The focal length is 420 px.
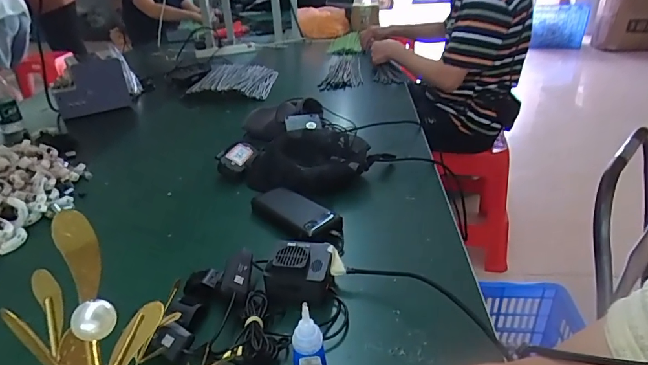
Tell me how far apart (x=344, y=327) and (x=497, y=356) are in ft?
0.537

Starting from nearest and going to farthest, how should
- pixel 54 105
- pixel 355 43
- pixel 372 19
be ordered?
pixel 54 105 < pixel 355 43 < pixel 372 19

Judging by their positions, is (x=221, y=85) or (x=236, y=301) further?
(x=221, y=85)

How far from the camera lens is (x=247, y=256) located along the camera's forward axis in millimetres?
541

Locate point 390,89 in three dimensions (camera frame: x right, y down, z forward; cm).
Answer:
(21.4, -30.0, 135.8)

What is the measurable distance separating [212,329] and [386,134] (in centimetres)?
61.8

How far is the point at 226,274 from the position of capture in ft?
1.672

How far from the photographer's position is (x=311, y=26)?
6.459 feet

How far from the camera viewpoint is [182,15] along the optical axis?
2.082 m

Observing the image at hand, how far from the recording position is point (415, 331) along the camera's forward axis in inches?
18.91

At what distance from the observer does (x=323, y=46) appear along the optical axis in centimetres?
191.5

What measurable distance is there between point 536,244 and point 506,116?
532 mm

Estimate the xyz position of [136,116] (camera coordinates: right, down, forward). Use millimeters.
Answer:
(-540, -189, 1212)

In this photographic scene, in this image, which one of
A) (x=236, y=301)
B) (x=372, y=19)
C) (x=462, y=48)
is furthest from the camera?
(x=372, y=19)

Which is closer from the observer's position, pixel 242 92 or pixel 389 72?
pixel 242 92

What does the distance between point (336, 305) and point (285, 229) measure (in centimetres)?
16.4

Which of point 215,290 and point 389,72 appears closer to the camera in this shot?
point 215,290

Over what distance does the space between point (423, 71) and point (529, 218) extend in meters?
0.820

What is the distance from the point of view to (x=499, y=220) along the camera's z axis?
162.8cm

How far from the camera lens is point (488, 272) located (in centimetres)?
162.7

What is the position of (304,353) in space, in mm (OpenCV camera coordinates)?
(-19, 160, 395)

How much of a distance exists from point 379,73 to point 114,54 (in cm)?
79.8

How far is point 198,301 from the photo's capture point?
503 mm
